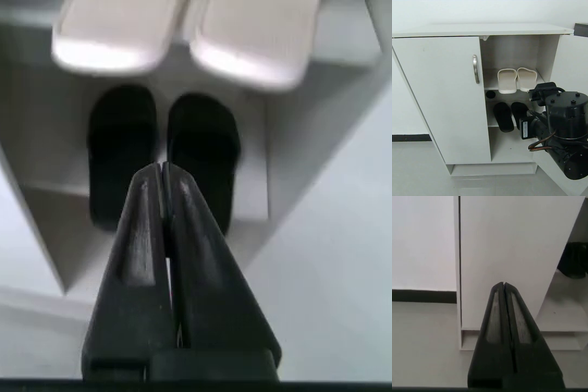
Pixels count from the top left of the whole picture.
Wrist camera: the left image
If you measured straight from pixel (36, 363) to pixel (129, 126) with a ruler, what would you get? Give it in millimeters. Approximately 412 millimeters
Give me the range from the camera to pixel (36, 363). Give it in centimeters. Approximately 50.9 centimeters
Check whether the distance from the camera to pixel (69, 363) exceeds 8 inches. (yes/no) Yes
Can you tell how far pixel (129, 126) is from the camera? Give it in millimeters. Approximately 324 millimeters
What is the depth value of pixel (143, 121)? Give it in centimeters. Approximately 32.6 centimeters
